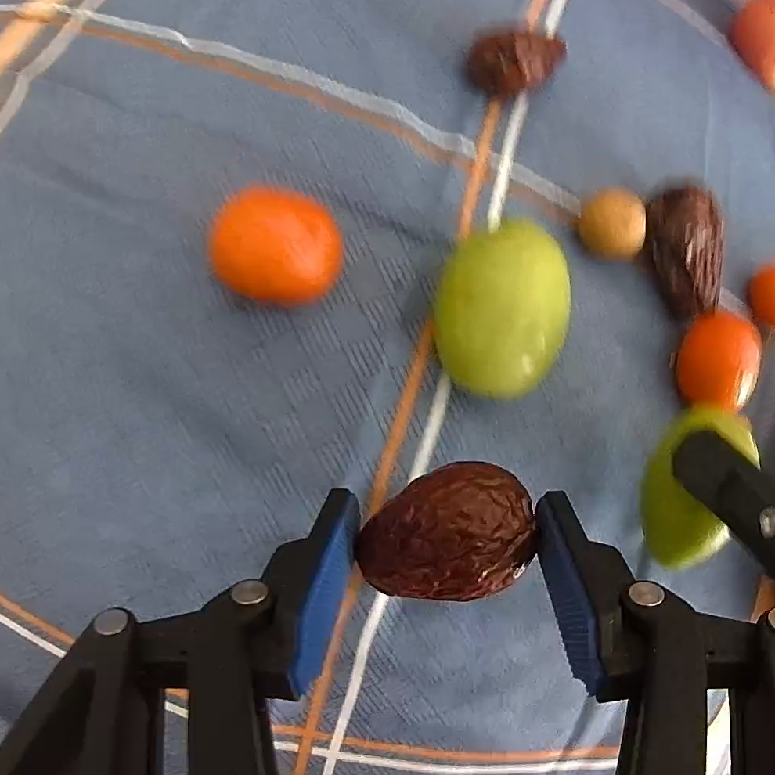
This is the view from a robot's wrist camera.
Question: which is smaller irl, the green fruit at column 504, row 292 or the wrinkled dark brown date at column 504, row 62
Format: JSON
Answer: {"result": "wrinkled dark brown date"}

Question: Is the wrinkled dark brown fruit at column 456, row 535 narrower than a width of 3cm? Format: JSON
Answer: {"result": false}

Question: The wrinkled dark brown fruit at column 456, row 535 stays where it is. Does the small brown fruit at column 613, row 218 need to move up or down in the image to get there? Format: JSON
Answer: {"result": "down"}

Question: Using the wrist camera's axes, express the position of the wrinkled dark brown date at column 504, row 62 relative to the small brown fruit at column 613, row 218 as left/right, up/down and forward/back distances. Give it in centimetres. Positive means right and down and forward. Format: JSON
Answer: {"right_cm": -4.1, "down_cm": -6.4, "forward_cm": -0.8}

Question: would the wrinkled dark brown fruit at column 456, row 535 travel farther from the camera or closer to it on its way to the wrinkled dark brown date? Format: JSON
Answer: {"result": "farther"}

Question: To move the green fruit at column 504, row 292 onto the spot where the small brown fruit at column 613, row 218 is, which way and how far in camera left/right, up/down and forward/back? Give it in centimetres. Positive means right and down and forward. Format: JSON
Answer: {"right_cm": 4.8, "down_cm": -3.6, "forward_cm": 3.3}

